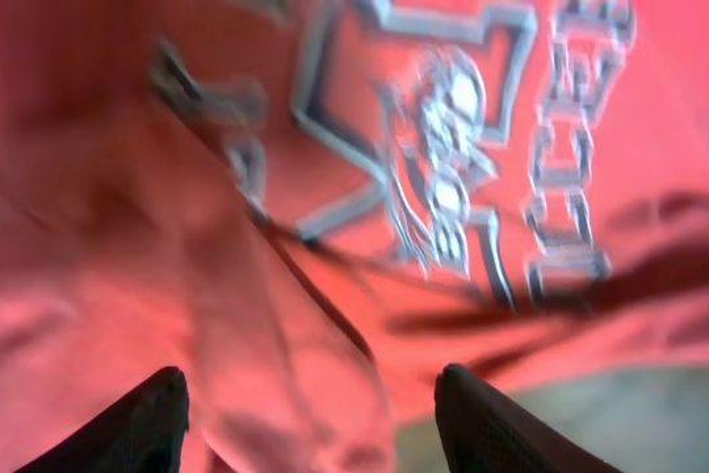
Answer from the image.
Is the gripper to the right of the red T-shirt located at [469, 143]? True or false?
False.
Judging by the camera view, is the red fabric located at [95, 273] farther away than 20 centimeters from the gripper's fingertips, straight-line? True or false?
False.
Please state whether the red T-shirt located at [469, 143] is down or up from the red fabric located at [95, 273] in the image frame.
Up.
